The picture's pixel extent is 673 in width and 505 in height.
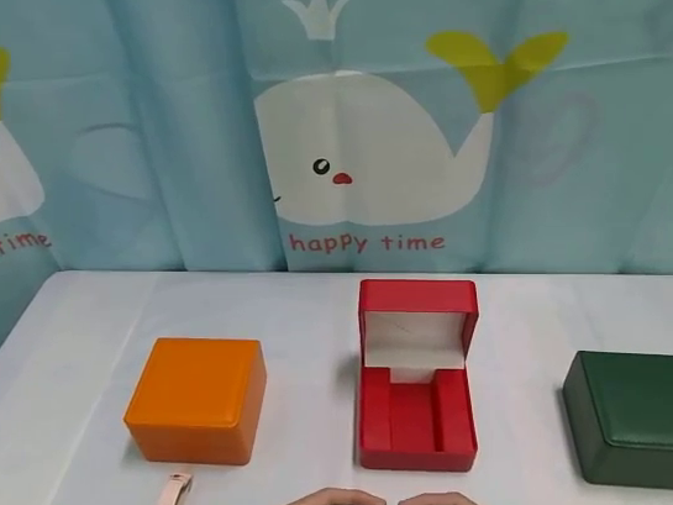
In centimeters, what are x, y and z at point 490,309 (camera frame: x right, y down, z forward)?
(17.9, 7.4, 68.1)

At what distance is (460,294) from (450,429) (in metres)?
0.135

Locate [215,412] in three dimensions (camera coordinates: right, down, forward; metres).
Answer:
(-0.103, 0.151, 0.490)

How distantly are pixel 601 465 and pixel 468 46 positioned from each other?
40.4 cm

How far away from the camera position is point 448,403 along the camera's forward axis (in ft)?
1.751

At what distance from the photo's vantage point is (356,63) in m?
0.510

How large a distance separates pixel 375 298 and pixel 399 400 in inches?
5.44

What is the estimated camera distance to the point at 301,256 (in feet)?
2.337

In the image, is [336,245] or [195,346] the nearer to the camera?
[195,346]

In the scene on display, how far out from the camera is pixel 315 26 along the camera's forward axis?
1.587ft

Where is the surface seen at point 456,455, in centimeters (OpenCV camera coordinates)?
(10.3, 19.3, 49.5)

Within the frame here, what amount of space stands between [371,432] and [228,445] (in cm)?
12.6

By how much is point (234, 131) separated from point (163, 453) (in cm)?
34.5

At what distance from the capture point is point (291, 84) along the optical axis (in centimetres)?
52.7

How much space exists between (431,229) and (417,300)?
190 millimetres

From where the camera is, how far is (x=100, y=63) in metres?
0.540

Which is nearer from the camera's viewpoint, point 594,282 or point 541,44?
point 541,44

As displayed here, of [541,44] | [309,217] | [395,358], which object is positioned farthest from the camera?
[309,217]

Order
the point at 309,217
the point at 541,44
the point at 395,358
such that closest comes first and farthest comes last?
the point at 541,44 < the point at 395,358 < the point at 309,217

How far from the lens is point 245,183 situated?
62.1 centimetres

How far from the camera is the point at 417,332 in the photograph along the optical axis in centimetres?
56.6

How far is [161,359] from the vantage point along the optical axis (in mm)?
534

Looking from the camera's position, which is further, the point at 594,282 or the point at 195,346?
the point at 594,282
